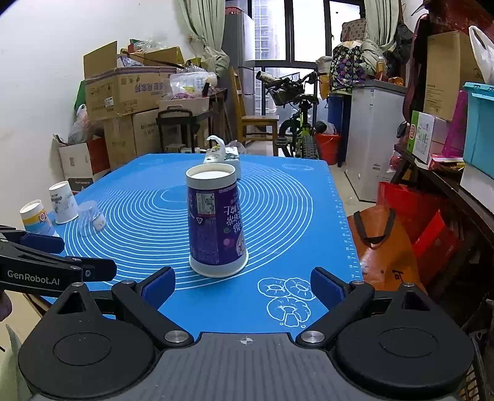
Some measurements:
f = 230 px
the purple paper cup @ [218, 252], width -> about 6.0 centimeters
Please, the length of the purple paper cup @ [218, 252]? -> about 13.8 centimeters
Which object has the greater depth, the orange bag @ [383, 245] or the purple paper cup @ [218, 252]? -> the orange bag
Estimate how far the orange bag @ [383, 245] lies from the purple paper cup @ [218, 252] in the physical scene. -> about 57.0 centimeters
